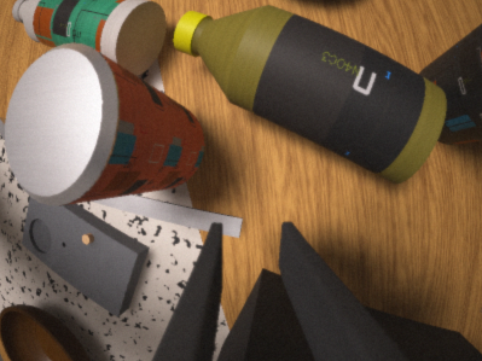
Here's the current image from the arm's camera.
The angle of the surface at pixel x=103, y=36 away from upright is 63 deg.
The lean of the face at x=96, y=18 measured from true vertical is 85 deg.
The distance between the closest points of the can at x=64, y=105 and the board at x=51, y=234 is 1.8 in.
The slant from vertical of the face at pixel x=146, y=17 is 0 deg.
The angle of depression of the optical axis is 82 deg.
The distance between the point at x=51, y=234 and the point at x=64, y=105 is 6.9 in.
